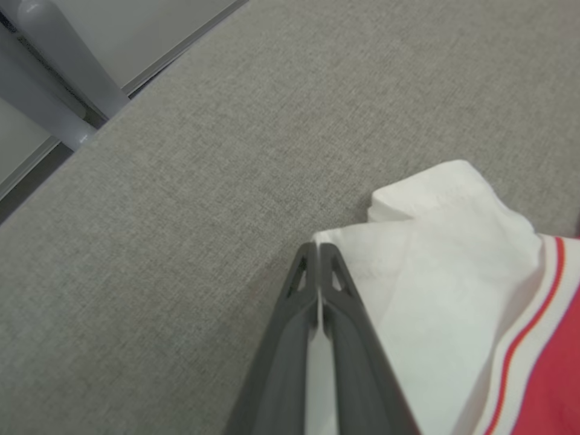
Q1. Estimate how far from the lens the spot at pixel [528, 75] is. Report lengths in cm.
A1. 16

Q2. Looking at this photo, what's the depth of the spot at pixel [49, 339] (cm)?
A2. 12

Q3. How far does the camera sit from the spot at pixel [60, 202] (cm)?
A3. 13

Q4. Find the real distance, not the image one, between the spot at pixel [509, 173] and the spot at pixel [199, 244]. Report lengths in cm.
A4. 15

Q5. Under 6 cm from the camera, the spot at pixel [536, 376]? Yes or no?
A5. no

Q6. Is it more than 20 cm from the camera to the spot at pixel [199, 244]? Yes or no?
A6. no

